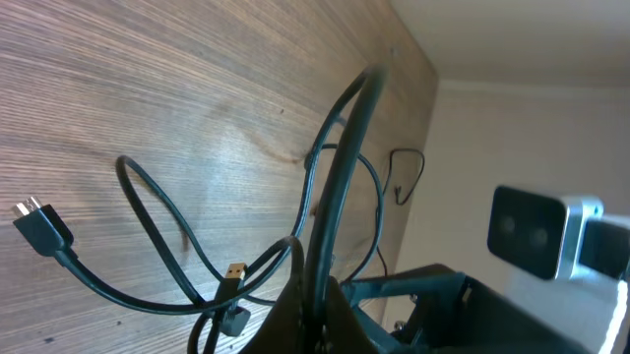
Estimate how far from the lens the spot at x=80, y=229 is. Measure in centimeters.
24.6 cm
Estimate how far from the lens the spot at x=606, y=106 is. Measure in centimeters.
70.9 cm
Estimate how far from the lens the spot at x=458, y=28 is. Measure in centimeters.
61.2 cm
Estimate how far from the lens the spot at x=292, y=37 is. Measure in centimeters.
39.3 cm
